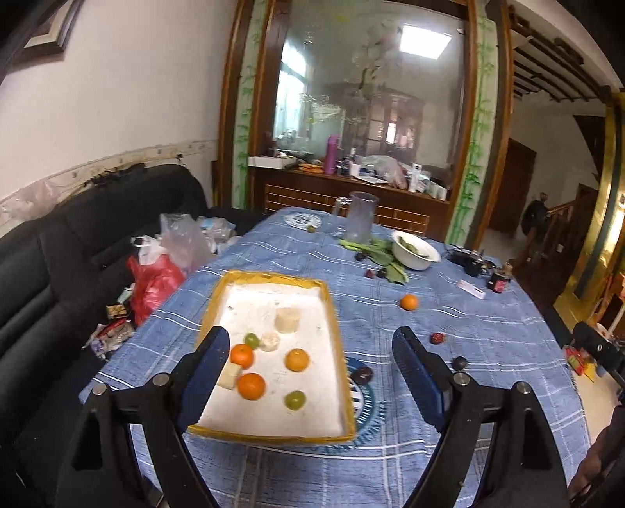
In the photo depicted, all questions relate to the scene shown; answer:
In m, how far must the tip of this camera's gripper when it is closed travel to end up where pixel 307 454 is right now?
0.195

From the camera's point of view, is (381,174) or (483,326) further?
(381,174)

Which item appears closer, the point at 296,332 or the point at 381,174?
the point at 296,332

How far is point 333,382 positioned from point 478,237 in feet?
4.636

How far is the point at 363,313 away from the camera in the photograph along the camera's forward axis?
432mm

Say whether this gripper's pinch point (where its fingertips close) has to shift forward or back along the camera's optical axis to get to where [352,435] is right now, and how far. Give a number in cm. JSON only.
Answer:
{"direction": "forward", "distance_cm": 7.9}

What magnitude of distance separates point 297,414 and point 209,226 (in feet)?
3.326

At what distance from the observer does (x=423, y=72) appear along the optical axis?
98.4cm

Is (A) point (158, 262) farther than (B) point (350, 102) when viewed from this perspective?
No

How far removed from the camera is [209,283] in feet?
1.464

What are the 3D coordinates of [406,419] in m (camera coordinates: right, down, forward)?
(0.126, 0.206, 0.250)

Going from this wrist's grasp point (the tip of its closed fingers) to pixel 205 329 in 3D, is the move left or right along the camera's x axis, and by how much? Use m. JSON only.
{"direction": "left", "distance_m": 0.148}

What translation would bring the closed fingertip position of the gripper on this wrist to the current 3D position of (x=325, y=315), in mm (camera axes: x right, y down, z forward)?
(25, 58, 288)

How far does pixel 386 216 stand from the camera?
1.287 m

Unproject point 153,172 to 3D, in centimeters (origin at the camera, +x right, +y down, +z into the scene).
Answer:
(-82.6, -47.1, 99.0)

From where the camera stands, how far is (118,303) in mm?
680

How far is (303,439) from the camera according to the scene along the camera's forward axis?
195 mm

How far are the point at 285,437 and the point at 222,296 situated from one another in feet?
0.841

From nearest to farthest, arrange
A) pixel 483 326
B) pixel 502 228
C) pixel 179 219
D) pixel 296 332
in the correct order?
1. pixel 296 332
2. pixel 483 326
3. pixel 179 219
4. pixel 502 228

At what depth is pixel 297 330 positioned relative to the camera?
38.4 cm

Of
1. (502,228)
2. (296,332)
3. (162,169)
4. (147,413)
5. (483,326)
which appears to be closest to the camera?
(147,413)

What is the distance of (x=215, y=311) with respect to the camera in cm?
34.9

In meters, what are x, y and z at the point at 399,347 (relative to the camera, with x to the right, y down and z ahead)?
(0.041, 0.039, 0.101)

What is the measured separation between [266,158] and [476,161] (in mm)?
1286

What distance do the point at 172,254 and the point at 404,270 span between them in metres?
0.761

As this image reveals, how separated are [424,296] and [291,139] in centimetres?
138.5

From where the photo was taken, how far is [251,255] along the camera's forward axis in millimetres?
560
